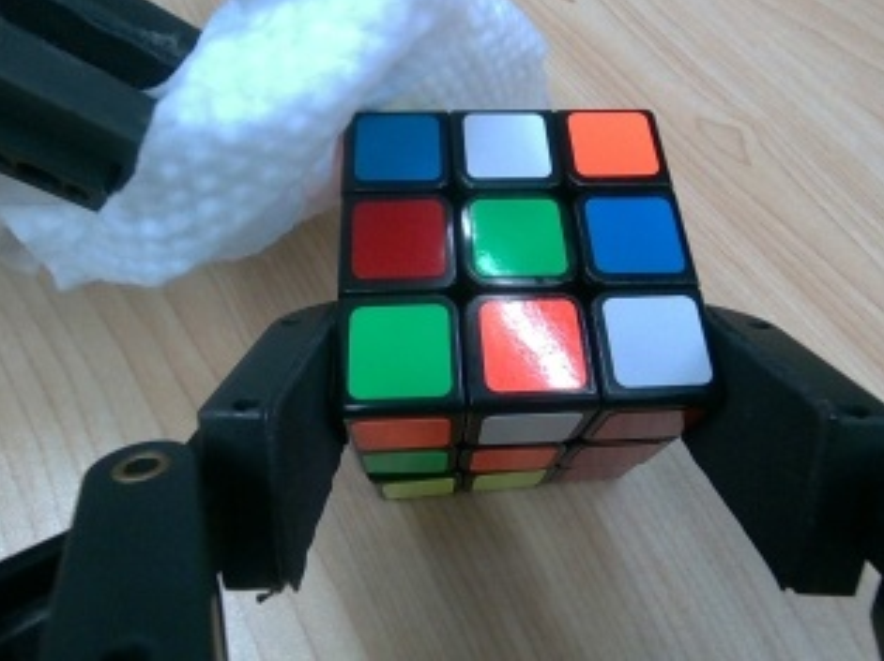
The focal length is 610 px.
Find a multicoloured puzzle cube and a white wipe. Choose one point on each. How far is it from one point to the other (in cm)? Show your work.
Multicoloured puzzle cube: pixel (525, 375), depth: about 8.0 cm
White wipe: pixel (313, 52), depth: about 9.6 cm
Offset in the image plane: about 5.9 cm
Depth offset = 9.6 - 8.0 = 1.6 cm
Total distance = sqrt(offset in the image plane^2 + depth offset^2) = sqrt(5.9^2 + 1.6^2) = 6.1 cm
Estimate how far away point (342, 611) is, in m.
0.12
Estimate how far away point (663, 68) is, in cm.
19.4
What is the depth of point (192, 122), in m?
0.09
